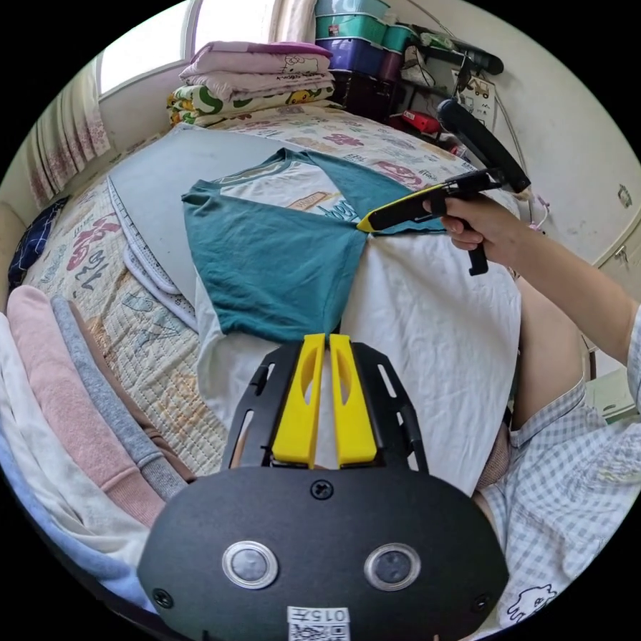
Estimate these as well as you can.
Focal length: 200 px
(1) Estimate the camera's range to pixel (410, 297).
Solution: 274 millimetres
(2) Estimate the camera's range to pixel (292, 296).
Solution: 248 millimetres
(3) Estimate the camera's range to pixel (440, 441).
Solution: 194 millimetres
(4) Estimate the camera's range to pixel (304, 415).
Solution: 72 millimetres
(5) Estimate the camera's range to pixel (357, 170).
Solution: 422 millimetres
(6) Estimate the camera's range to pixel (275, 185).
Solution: 357 millimetres
